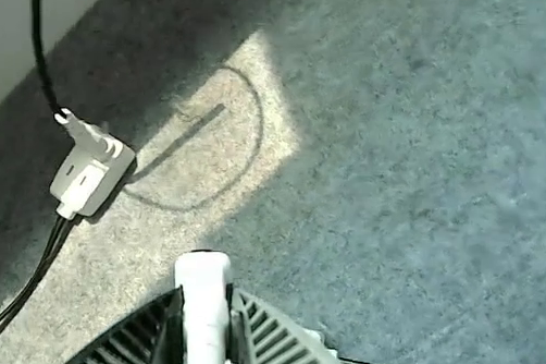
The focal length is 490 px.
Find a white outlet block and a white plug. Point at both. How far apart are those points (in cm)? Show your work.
White outlet block: pixel (88, 172), depth ≈ 32.5 cm
White plug: pixel (203, 280), depth ≈ 13.6 cm
Offset across the image ≈ 9.4 cm
Depth offset = 32.5 − 13.6 = 18.9 cm
Straight-line distance = √(offset across the image² + depth offset²) = √(9.4² + 18.9²) = 21.1 cm
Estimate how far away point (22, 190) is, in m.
0.36
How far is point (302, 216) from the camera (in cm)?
28.0
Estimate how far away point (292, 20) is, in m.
0.31
